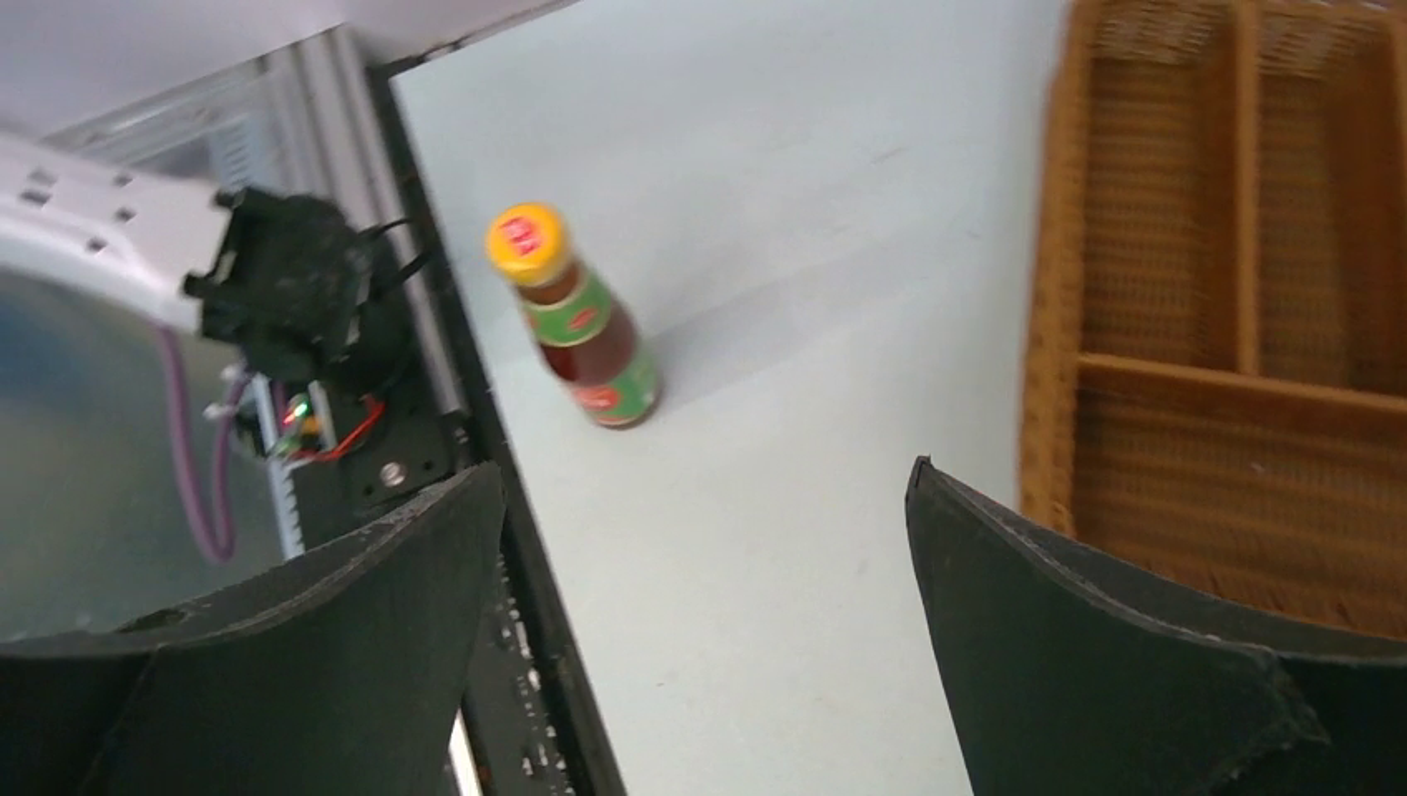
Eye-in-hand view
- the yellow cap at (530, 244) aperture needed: 3.2 centimetres
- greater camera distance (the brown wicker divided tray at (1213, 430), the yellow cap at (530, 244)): The brown wicker divided tray
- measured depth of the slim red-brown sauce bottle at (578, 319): 32.4 centimetres
